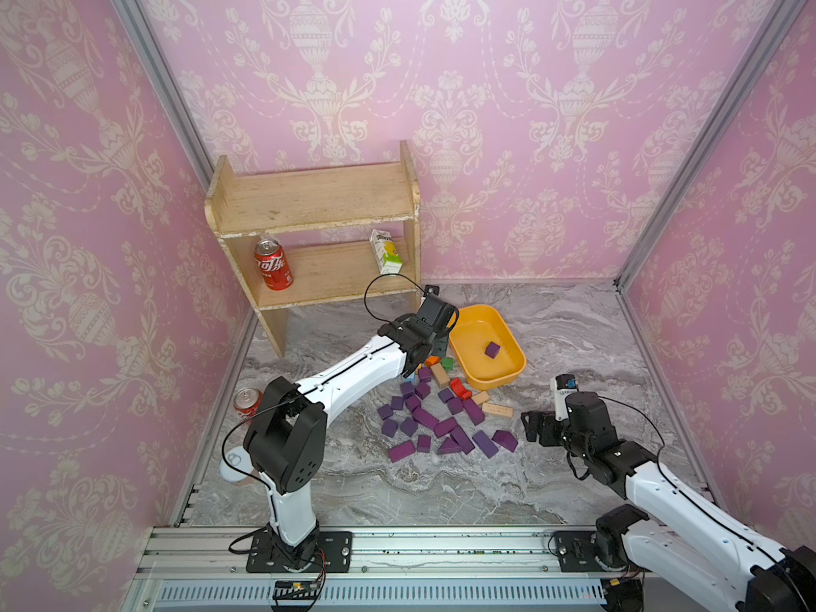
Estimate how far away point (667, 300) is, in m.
1.06
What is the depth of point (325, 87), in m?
0.82
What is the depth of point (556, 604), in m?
0.70
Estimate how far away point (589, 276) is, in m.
1.27
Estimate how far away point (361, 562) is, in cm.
74.7
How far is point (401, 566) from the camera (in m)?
0.74
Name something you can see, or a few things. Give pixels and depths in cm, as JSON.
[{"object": "purple brick", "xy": [488, 447], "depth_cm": 88.7}, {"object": "purple brick", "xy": [505, 439], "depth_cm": 88.0}, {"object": "engraved natural wood brick", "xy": [487, 408], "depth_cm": 94.1}, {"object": "purple brick", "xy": [396, 453], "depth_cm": 88.1}, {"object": "aluminium base rail", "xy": [393, 568], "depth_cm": 74.1}, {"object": "purple triangle brick", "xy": [449, 446], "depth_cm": 87.1}]
